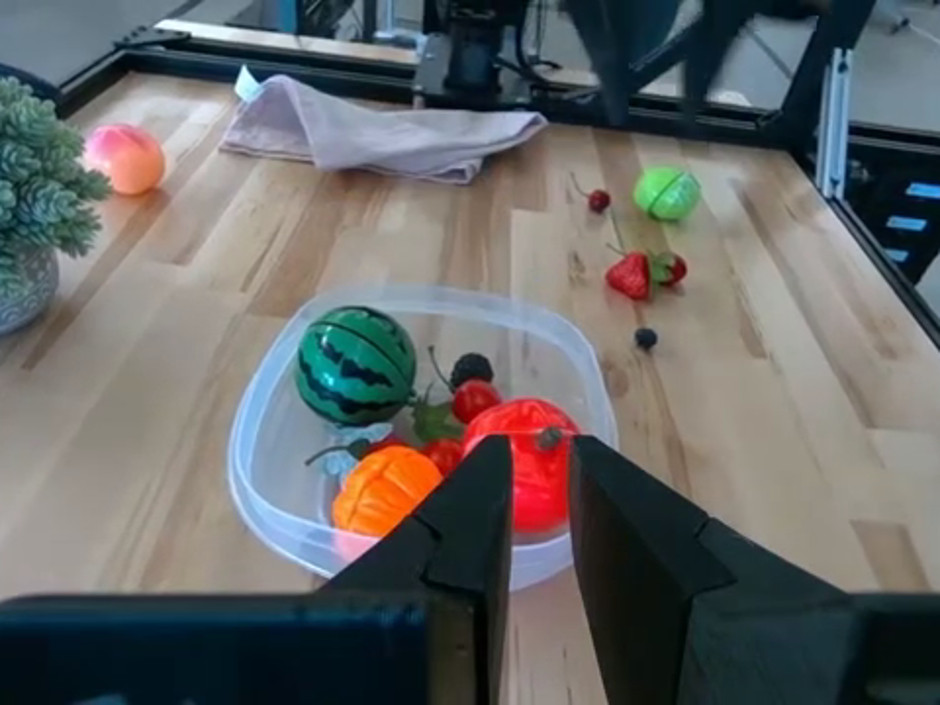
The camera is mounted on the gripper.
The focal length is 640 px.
Prompt: Determine the physical width of the striped green ball.
Response: ~5.9 centimetres

Prompt: Which is at less depth: the small strawberry or the tiny red berry at [600, 200]?
Response: The small strawberry

Prompt: hey which is further back, the dark berry at [647, 337] or the striped green ball
Response: The dark berry

Prompt: How far do you reckon the striped green ball at [353, 363] is from the small strawberry at [627, 275]?
Response: ~23.6 centimetres

